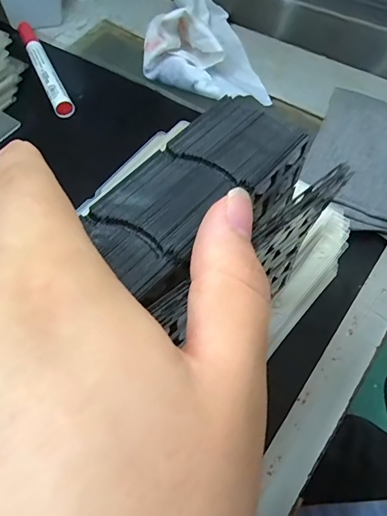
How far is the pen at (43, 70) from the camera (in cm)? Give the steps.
Edges: (21, 22), (68, 117)
True size across the view ~ 10.0 cm
Size in pixels = sqrt((68 - 21)**2 + (117 - 22)**2) = 106 px
Focal length ~ 390 px
Distance = focal length * true size / size in pixels = 390 * 10.0 / 106 = 36.8 cm
